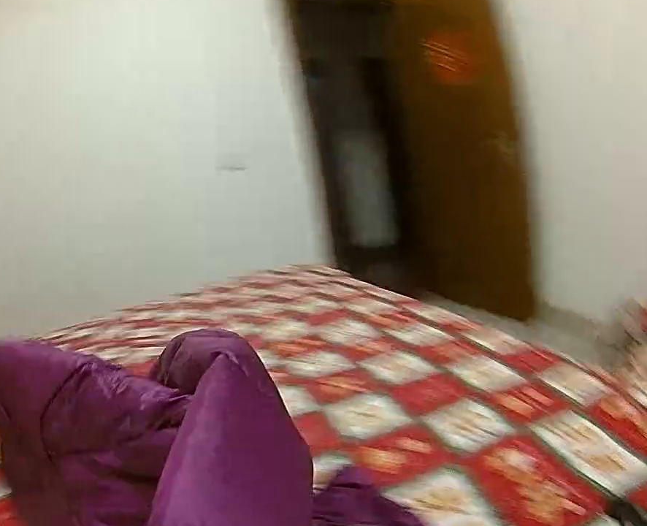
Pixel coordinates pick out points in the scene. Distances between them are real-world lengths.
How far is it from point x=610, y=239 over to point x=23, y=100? approx. 107.9 in
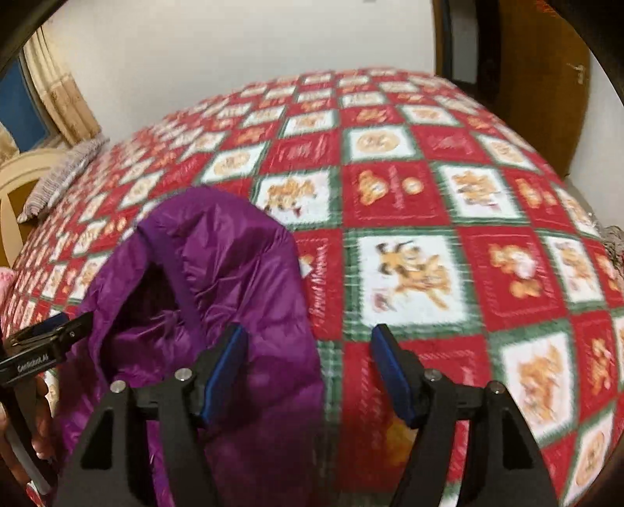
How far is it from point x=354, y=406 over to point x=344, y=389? approx. 0.4 in
